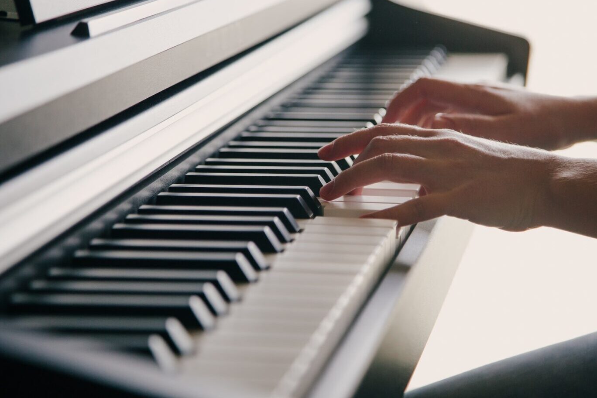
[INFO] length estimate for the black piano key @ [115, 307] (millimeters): 90
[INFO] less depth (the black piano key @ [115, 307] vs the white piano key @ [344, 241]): black piano key
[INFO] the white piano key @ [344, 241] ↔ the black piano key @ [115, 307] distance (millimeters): 134
